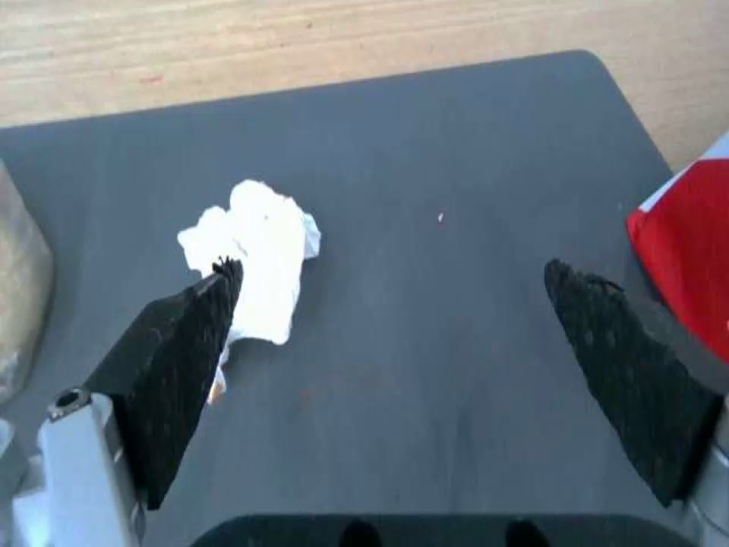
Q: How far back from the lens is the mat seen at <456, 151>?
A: I'd estimate 22 centimeters.
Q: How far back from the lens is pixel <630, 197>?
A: I'd estimate 22 centimeters.
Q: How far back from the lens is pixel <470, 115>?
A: I'd estimate 23 centimeters.
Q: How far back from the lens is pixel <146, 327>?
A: I'd estimate 8 centimeters.
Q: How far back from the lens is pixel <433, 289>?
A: I'd estimate 18 centimeters.
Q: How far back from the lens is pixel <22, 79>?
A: I'd estimate 21 centimeters.
